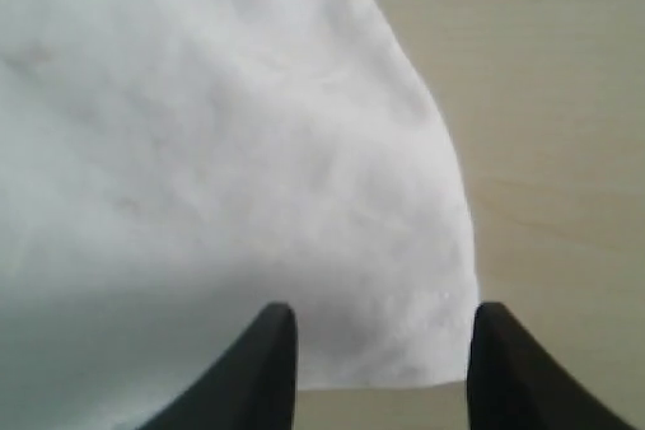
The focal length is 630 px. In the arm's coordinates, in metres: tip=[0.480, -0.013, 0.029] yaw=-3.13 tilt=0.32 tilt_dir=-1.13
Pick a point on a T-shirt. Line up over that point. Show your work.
T-shirt: at (177, 118)
Spot straight below the gripper: (403, 305)
Error right in the picture ≈ -0.056 m
Error up in the picture ≈ 0.045 m
Picture right, in the arm's axes = (cos(yaw), sin(yaw)) = (cos(-3.13), sin(-3.13)) = (-1.000, -0.012)
Picture up, in the arm's axes = (-sin(yaw), cos(yaw)) = (0.012, -1.000)
Move = error right · picture right + error up · picture up = -0.056 · (-1.000, -0.012) + 0.045 · (0.012, -1.000) = (0.057, -0.044) m
Target = tip + move = (0.480, -0.013) + (0.057, -0.044) = (0.537, -0.057) m
Length of the move = √(0.057² + (-0.044)²) = 0.072 m
Lined up already (within 0.02 m)? 0.072 ≥ 0.02, so no
